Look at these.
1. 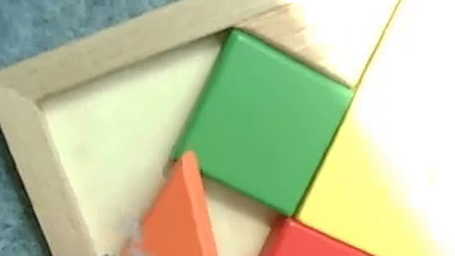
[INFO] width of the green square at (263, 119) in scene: 1.4 in.
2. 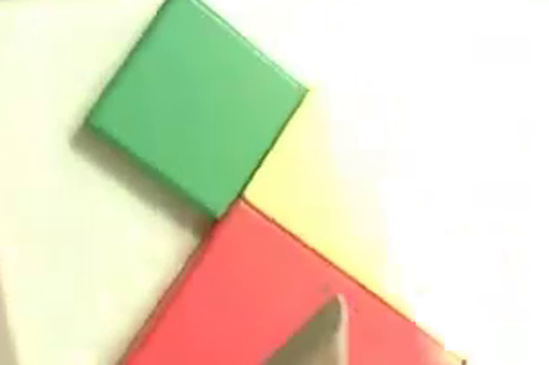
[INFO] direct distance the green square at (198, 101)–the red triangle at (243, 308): 1.8 in.
